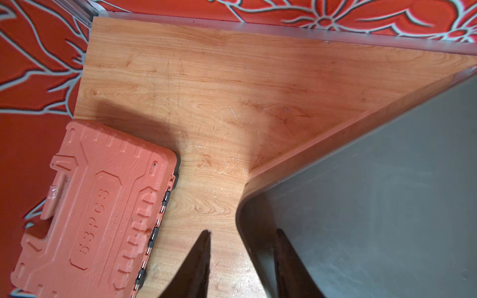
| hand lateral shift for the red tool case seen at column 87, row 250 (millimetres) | 240 to the left |
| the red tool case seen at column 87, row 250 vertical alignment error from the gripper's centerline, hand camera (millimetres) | 167 down |
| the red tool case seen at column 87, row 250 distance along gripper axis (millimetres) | 99 |
